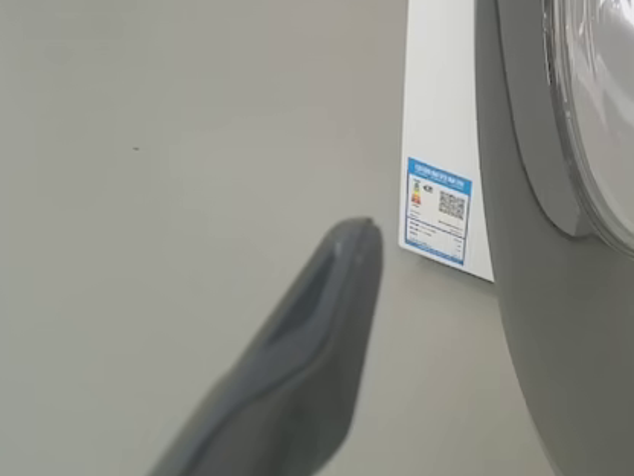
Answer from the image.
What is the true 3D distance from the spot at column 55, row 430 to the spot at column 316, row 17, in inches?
27 in
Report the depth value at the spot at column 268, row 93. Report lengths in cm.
101 cm
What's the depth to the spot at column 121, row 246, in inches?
33 in
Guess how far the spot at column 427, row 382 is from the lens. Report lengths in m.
0.68 m
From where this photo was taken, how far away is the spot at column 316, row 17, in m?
1.13 m
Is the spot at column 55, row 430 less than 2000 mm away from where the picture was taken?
Yes
